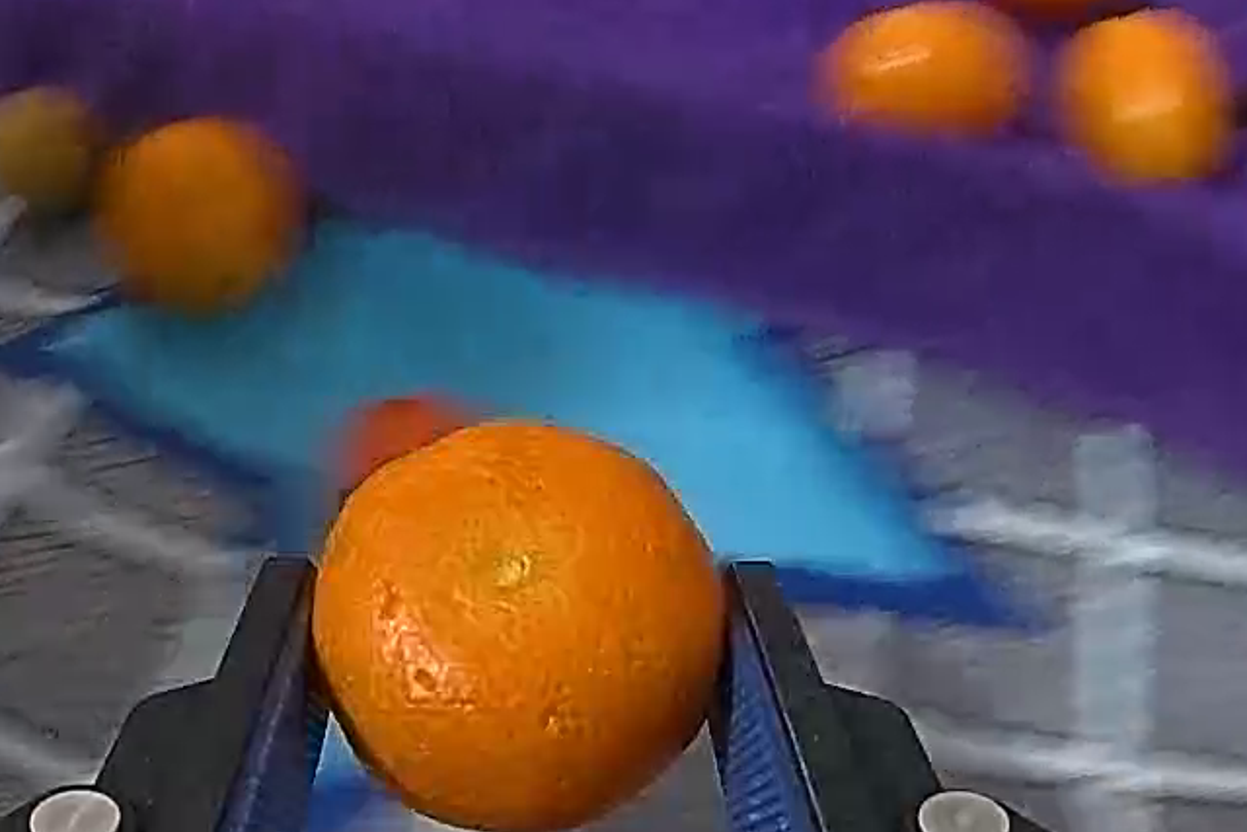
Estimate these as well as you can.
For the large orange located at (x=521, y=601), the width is 4 cm.
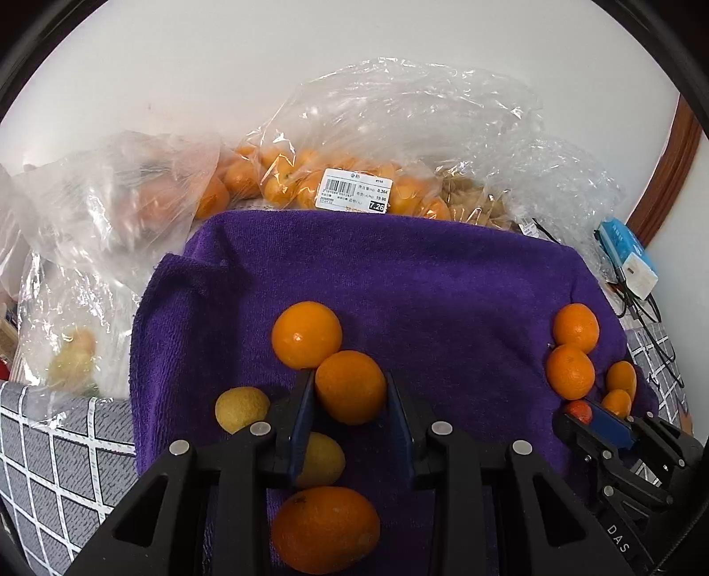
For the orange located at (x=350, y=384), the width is 3 cm.
